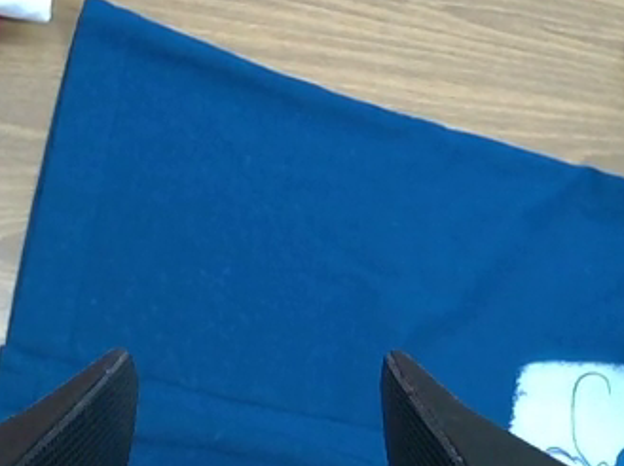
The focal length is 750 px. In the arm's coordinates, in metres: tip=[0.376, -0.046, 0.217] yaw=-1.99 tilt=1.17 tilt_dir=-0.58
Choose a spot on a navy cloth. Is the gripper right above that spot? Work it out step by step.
Navy cloth: at (249, 226)
Where the gripper would land: (110, 425)
Offset right in the picture ~ 0.062 m
Offset up in the picture ~ 0.099 m
Picture right, in the arm's axes = (cos(yaw), sin(yaw)) = (cos(-1.99), sin(-1.99)) = (-0.407, -0.913)
Picture up, in the arm's axes = (-sin(yaw), cos(yaw)) = (0.913, -0.407)
Move = offset right * picture right + offset up * picture up = 0.062 * (-0.407, -0.913) + 0.099 * (0.913, -0.407) = (0.065, -0.097) m
Goal = tip + move = (0.376, -0.046) + (0.065, -0.097) = (0.441, -0.143) m
Length of the move = sqrt(0.065**2 + (-0.097)**2) = 0.117 m
Lined up (within 0.02 m)? 0.117 >= 0.02, so no
